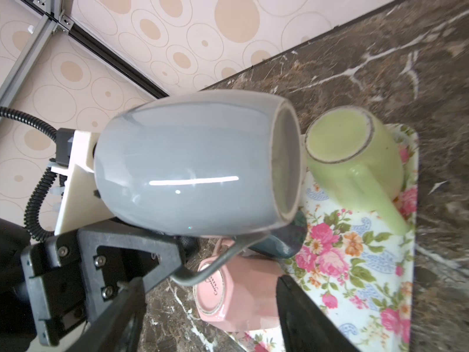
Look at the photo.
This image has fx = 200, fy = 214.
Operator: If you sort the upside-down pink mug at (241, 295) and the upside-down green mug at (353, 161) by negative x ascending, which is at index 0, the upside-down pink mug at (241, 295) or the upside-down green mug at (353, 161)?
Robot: The upside-down green mug
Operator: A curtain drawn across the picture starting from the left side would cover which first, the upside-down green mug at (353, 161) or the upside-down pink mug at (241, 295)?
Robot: The upside-down pink mug
